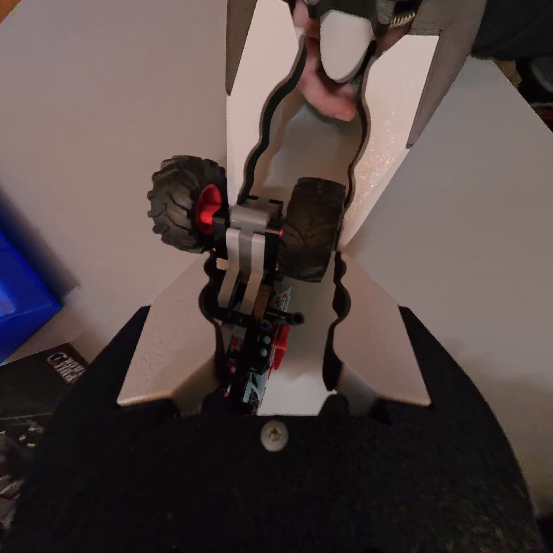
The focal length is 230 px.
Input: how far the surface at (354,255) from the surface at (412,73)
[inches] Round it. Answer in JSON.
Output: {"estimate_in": 5}
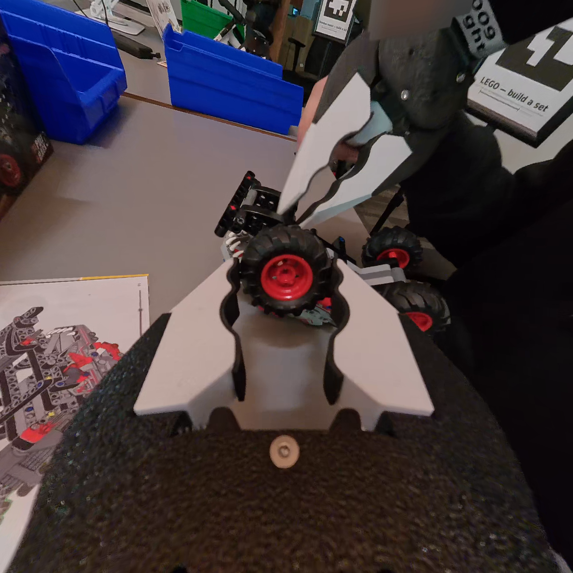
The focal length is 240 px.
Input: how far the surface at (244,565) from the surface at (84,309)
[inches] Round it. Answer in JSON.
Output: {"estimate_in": 9}
